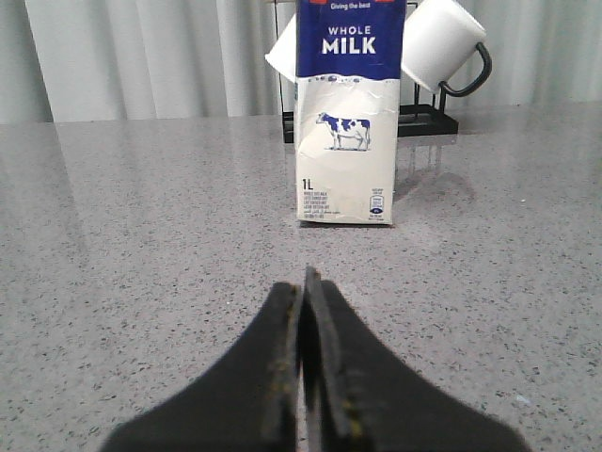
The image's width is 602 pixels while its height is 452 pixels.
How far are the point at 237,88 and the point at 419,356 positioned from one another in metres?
0.606

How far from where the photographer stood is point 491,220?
35.7cm

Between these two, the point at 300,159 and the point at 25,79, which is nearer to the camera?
the point at 300,159

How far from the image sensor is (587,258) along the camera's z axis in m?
0.299

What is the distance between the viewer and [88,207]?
42.1cm

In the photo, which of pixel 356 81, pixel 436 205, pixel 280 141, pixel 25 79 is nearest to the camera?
pixel 356 81

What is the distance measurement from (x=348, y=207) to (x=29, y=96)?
65.4 cm

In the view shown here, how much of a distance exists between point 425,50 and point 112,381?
0.471 m

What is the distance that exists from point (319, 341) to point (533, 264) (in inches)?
9.94

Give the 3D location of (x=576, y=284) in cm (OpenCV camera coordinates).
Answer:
(16.1, 4.7, 27.2)

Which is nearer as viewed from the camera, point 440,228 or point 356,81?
point 356,81

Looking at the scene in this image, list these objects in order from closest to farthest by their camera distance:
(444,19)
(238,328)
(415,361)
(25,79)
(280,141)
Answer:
(415,361) → (238,328) → (444,19) → (280,141) → (25,79)

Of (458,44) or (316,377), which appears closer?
(316,377)

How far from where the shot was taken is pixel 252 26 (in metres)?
0.721

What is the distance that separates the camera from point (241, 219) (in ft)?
1.251

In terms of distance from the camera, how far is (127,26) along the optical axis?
0.717m

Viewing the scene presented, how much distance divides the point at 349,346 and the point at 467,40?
0.524 m

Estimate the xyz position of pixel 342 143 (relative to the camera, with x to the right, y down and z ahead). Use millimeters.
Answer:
(29, -44, 329)

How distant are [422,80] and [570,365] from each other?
40.4cm

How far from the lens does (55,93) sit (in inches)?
29.55

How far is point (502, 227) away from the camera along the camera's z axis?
34.6cm

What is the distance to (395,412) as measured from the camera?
0.063m

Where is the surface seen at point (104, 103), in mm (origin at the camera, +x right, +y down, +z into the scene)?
(-323, -167, 762)
